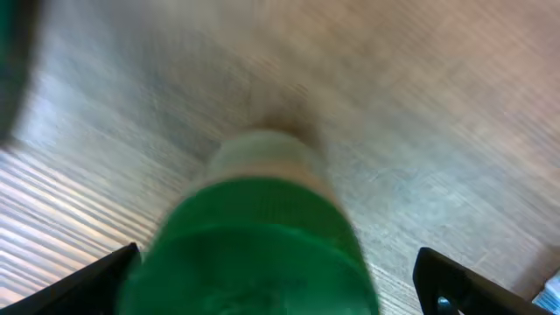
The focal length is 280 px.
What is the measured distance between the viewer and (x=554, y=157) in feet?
0.467

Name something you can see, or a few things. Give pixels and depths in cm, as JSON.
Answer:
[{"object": "table", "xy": [437, 96], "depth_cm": 13.3}]

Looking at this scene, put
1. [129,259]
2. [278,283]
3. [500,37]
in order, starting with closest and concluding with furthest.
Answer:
[278,283] < [129,259] < [500,37]

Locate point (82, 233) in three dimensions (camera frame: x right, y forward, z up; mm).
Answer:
(-111, 160, -43)

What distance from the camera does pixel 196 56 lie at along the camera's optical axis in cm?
12.9

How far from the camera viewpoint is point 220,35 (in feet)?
0.412

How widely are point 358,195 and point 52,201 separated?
166 millimetres

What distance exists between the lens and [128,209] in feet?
0.507

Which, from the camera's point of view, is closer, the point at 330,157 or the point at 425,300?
the point at 425,300

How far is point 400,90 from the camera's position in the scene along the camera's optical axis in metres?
0.133

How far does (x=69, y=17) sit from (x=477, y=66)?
18.5 cm

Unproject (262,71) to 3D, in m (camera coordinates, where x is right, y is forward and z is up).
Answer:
(-0.007, 0.130, 0.039)

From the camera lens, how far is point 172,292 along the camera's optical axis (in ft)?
0.199

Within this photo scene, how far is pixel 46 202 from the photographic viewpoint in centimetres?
15.4

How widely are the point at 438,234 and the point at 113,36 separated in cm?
19.3

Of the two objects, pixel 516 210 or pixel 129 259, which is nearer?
pixel 129 259

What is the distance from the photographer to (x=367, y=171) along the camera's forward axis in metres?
0.145

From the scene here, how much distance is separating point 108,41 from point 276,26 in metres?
0.076
